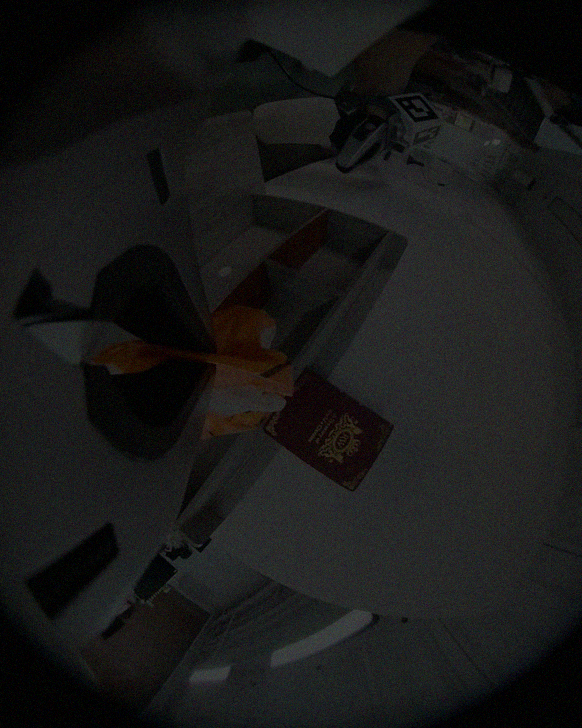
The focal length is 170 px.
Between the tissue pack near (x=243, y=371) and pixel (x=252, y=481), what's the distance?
I'd say 14.0 inches.

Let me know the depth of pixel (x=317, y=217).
16.7 inches, roughly.

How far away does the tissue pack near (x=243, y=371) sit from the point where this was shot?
I'd say 4.3 inches.

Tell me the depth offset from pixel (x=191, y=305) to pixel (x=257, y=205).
Around 19.0 inches, I think.

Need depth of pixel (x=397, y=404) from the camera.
Approximately 14.6 inches.

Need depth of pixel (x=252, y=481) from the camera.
It's about 13.2 inches away.

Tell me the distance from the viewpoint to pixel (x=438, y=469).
Depth: 12.3 inches.

